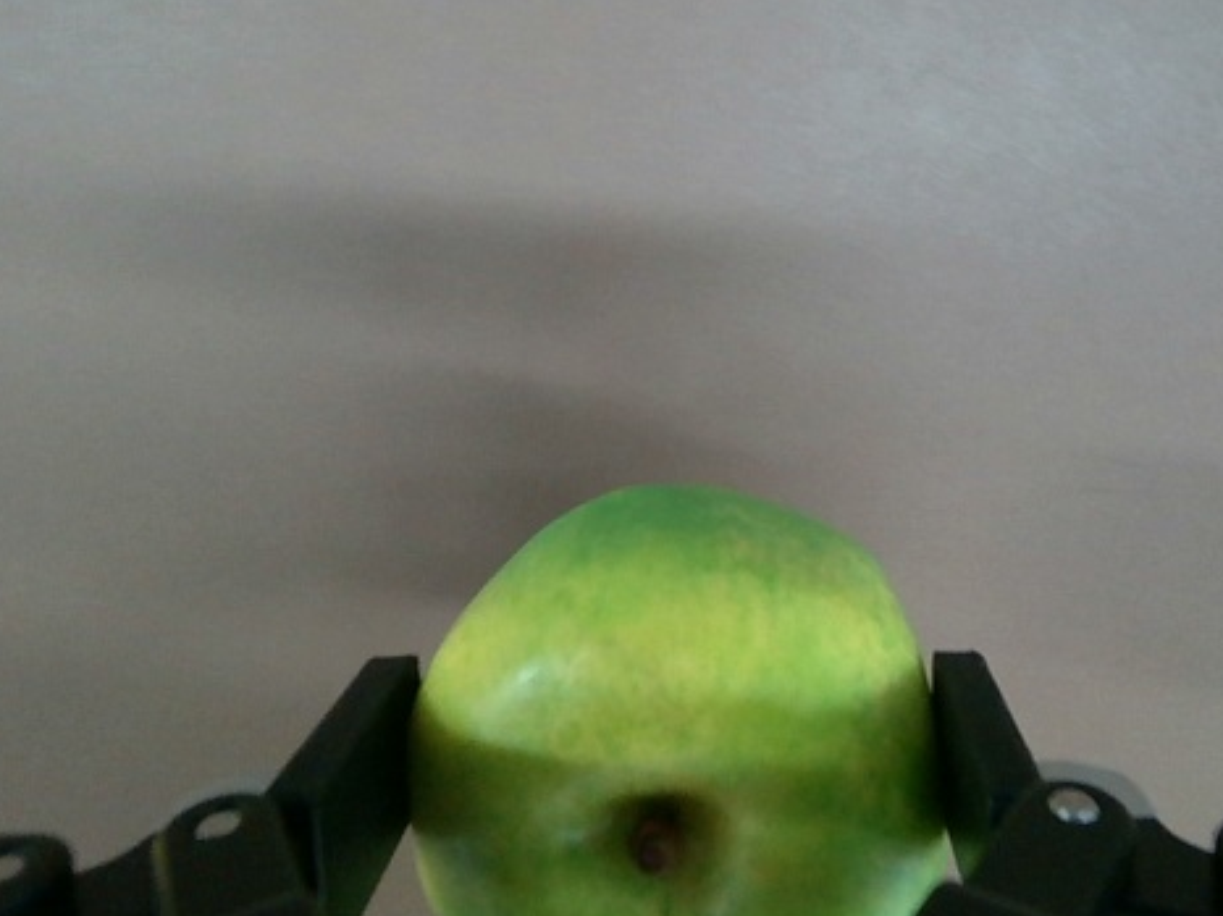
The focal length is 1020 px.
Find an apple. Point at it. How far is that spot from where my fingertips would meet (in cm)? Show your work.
Where the fingertips would meet: at (676, 683), depth ≈ 16.4 cm
Apple: at (670, 723), depth ≈ 12.6 cm
Forward = object depth - fingertip depth = 12.6 - 16.4 = -3.8 cm
Right of the fingertips ≈ 0.2 cm
Down from the fingertips ≈ -0.9 cm
Distance = √(forward² + right² + down²) = √((-3.8)² + 0.2² + (-0.9)²) = 3.9 cm
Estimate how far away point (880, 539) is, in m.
0.33
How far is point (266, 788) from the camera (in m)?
0.12
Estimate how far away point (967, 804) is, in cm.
12.7
